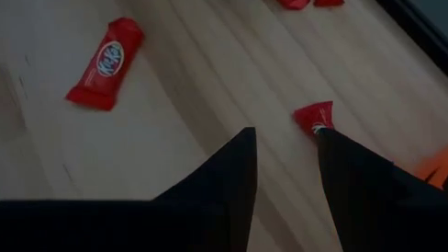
From the fingertips, the distance to the small bar near (315, 116) comes to 167 millimeters.
